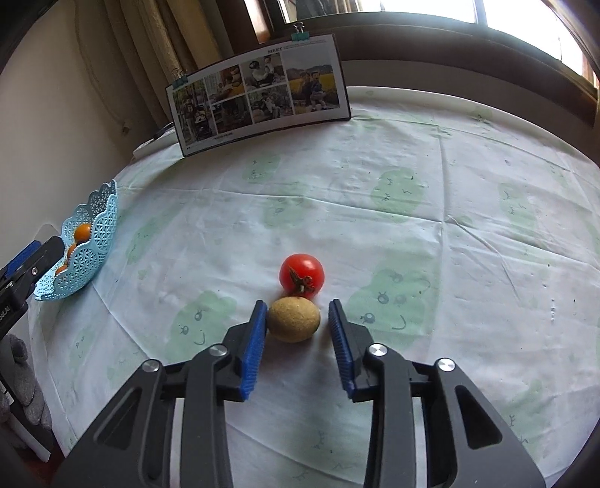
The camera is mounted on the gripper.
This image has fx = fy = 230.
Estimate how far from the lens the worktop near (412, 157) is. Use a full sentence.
The worktop near (412, 157) has a depth from the camera of 20.5 cm.
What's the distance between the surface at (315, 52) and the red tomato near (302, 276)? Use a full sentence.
The actual distance between the surface at (315, 52) and the red tomato near (302, 276) is close to 31.9 cm.
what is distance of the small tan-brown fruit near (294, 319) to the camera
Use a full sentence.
Relative to the camera, the small tan-brown fruit near (294, 319) sits at a depth of 10.9 cm.
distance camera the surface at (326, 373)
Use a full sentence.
Along the camera's viewing axis, the surface at (326, 373) is 10.7 cm out.
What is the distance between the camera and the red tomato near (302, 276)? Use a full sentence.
The estimated depth of the red tomato near (302, 276) from the camera is 12.4 cm.
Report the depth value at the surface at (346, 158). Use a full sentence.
The estimated depth of the surface at (346, 158) from the camera is 22.5 cm.
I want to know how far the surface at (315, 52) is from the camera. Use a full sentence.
Measured from the camera, the surface at (315, 52) is 24.3 cm away.
